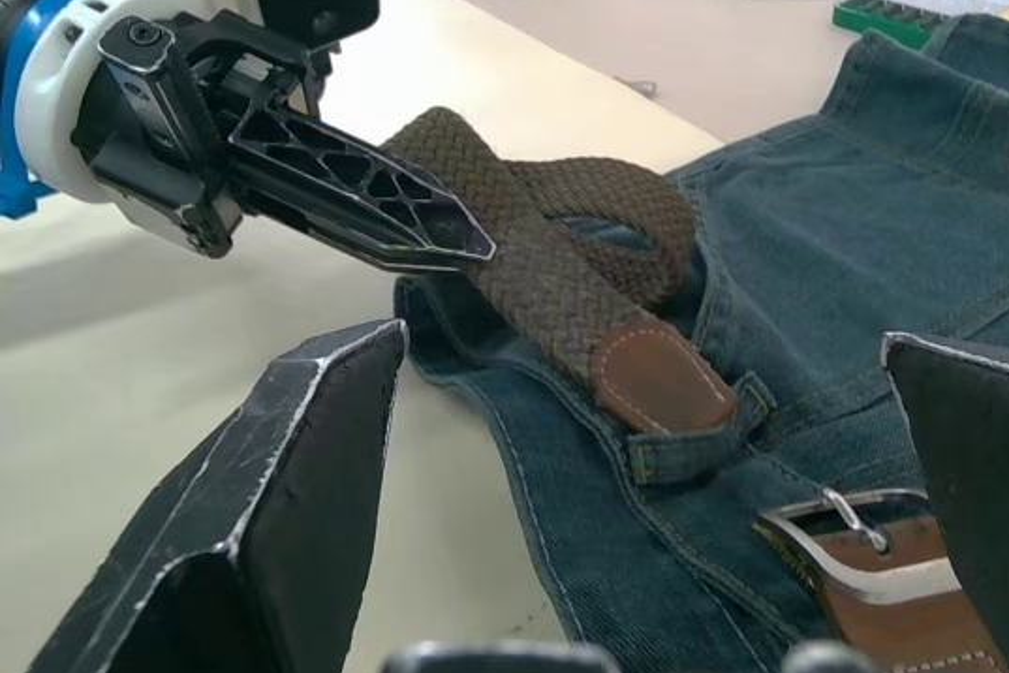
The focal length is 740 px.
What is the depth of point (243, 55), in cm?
19.8
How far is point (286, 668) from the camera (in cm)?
6.3
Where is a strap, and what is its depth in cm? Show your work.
Pixel: (570, 290)
Opposite edges: (447, 110), (734, 397)
Size in the image = √((734 − 447)² + (397 − 110)²) = 406 px
True size ≈ 12.1 cm
Depth = focal length × true size ÷ size in the image = 740 × 12.1 ÷ 406 = 22.1 cm
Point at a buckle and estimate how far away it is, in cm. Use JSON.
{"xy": [823, 564], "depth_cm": 16.0}
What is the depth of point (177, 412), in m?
0.23
